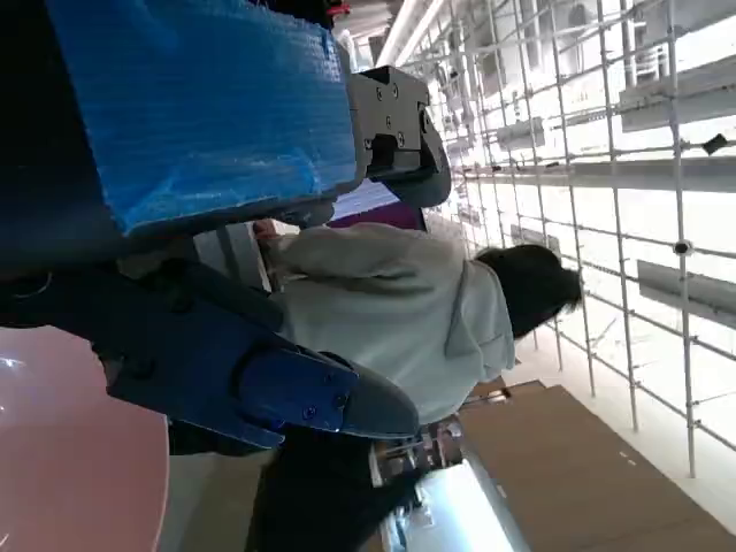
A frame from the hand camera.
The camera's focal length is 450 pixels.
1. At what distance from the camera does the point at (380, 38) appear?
529.9 cm
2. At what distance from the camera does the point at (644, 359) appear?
368.6 cm
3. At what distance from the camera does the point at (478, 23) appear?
464.3 cm
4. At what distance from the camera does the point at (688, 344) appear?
319.7 cm
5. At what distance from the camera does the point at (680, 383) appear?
335.7 cm
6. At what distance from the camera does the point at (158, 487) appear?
30.3 cm
